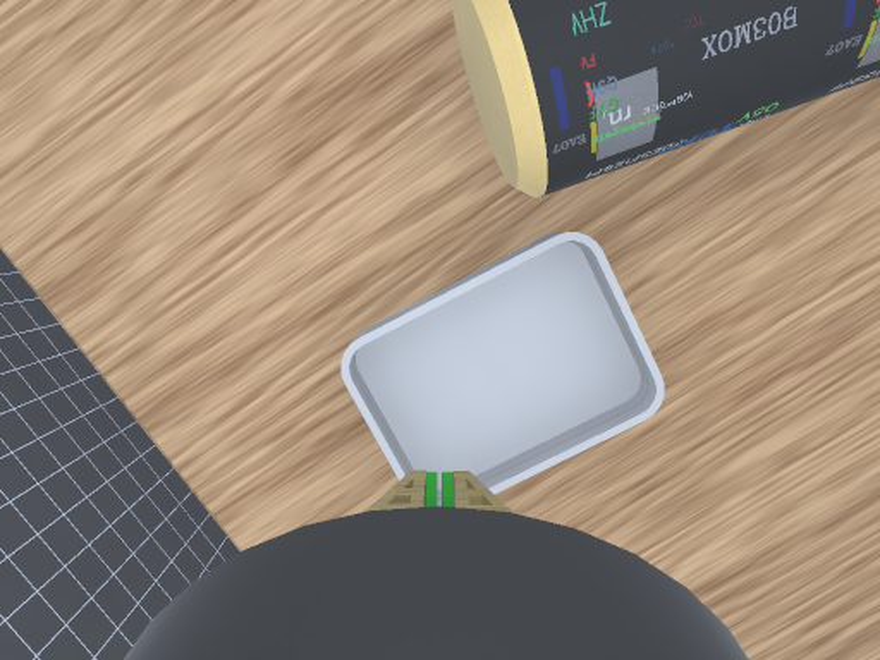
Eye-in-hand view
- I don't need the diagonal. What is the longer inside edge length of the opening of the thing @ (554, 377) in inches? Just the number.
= 3
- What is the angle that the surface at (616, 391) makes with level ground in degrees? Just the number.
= 0
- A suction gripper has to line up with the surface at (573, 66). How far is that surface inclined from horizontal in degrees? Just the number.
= 16
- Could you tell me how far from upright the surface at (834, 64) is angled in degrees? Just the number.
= 36
